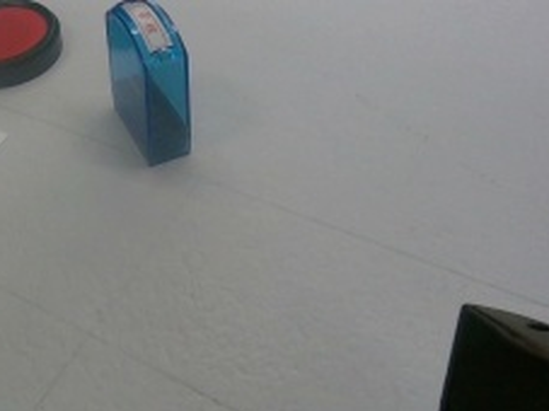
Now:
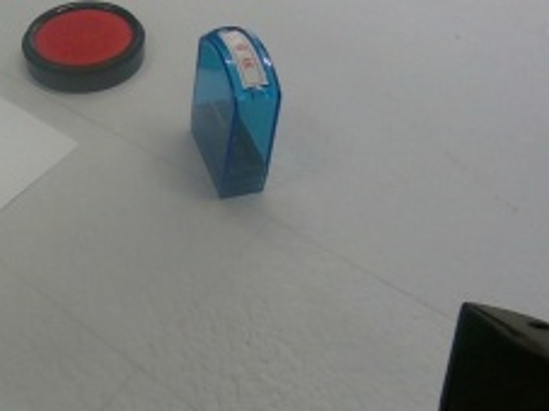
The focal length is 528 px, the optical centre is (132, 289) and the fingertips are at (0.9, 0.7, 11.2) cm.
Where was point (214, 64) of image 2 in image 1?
[121, 36]
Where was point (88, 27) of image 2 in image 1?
[3, 24]
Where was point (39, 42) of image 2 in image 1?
out of view
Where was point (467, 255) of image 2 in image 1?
[390, 185]
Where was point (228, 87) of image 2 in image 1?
[136, 55]
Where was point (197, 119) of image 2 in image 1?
[118, 96]
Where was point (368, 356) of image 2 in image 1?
[307, 290]
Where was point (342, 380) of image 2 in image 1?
[284, 316]
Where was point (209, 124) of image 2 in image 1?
[128, 97]
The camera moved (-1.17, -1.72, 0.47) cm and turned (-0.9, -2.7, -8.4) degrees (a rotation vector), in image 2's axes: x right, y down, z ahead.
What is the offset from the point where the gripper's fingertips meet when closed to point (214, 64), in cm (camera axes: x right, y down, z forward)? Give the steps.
Match in image 1: (121, 36)
Lens distortion: small
Corrected for the turn = (121, 36) rotated by (0.9, 2.7, 8.4) degrees = (184, 28)
Parallax in y = 28 - 64 = -36 px
Pixels from centre = 28 - 289 = -261 px
Depth = (focal length × move down - pixels from centre × move ahead) / parallax = (528 × (-1.72) - (-261) × 0.47) / (-36) = (-908.16 - (-122.67)) / (-36) = -785.49 / (-36) = 21.8 cm
Right of the camera = (x - centre x) × depth / focal length = (214 - 132) × 21.8 / 528 = 3.4 cm
Down from the camera = (y - centre y) × depth / focal length = (64 - 289) × 21.8 / 528 = -9.3 cm
Offset = (right, down, depth) - fingertips = (3.4, -9.3, 21.8) - (0.9, 0.7, 11.2) = (2.5, -10.0, 10.6) cm
If I closed now, would that point be between the fingertips? no
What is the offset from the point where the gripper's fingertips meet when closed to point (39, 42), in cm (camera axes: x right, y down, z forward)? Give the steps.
Match in image 1: out of view, so can't triangulate
Depth by eye ≈ 29.3 cm
Right of the camera = (x - centre x) × depth / focal length = (39 - 132) × 29.3 / 528 = -5.2 cm
Down from the camera = (y - centre y) × depth / focal length = (42 - 289) × 29.3 / 528 = -13.7 cm
Offset = (right, down, depth) - fingertips = (-5.2, -13.7, 29.3) - (0.9, 0.7, 11.2) = (-6.1, -14.4, 18.1) cm
If I closed now, would that point be between the fingertips? no
